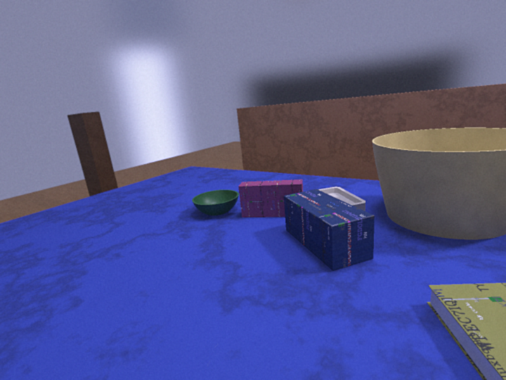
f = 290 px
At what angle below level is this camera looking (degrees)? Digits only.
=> 17
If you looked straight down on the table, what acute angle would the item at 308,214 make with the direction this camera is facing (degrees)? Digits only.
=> 17
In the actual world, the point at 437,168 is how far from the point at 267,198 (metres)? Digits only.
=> 0.241
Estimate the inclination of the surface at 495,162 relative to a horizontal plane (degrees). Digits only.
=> 82
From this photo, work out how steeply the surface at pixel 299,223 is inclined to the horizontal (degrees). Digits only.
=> 90
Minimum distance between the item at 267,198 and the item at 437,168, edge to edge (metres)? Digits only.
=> 0.113
